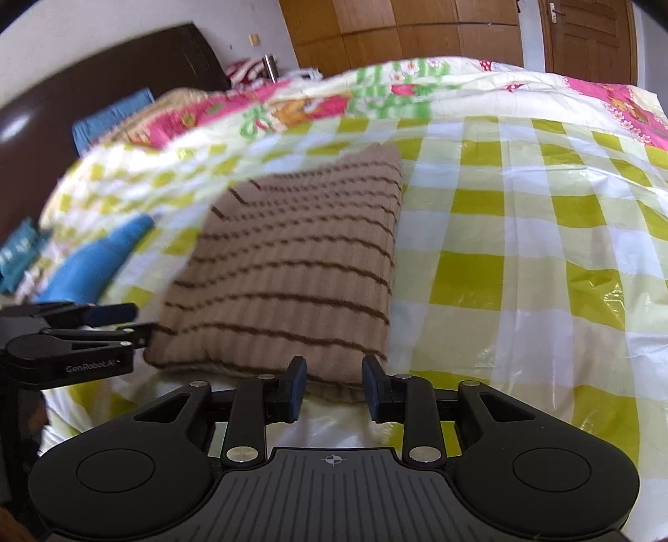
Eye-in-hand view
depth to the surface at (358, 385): 17 centimeters
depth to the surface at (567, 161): 28 centimeters
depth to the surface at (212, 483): 5 centimeters
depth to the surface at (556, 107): 36 centimeters
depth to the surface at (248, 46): 153 centimeters
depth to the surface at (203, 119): 90 centimeters
